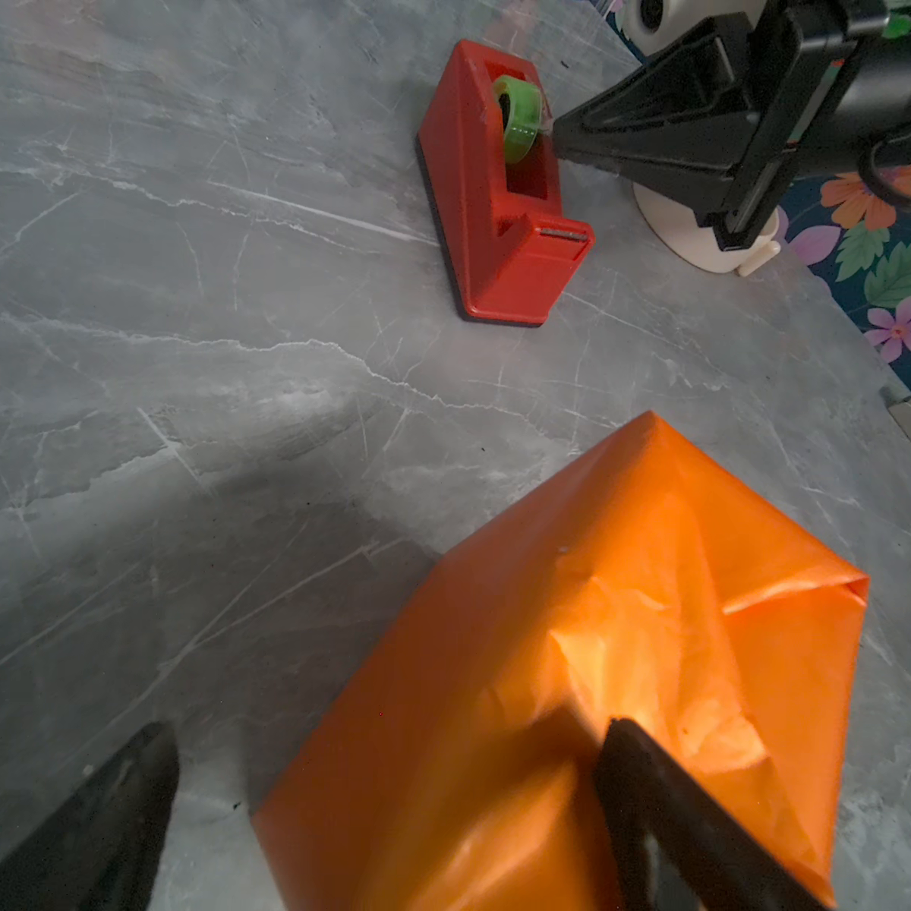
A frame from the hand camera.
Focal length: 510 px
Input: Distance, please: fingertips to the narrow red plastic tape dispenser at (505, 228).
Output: My estimate: 268 mm.
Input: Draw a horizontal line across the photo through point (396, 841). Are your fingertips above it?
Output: Yes.
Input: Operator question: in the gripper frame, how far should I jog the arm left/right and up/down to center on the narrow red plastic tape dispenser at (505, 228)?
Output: Move 68 mm right and 68 mm up.
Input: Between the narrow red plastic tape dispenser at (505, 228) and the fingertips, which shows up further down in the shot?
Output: The fingertips are further down in the shot.
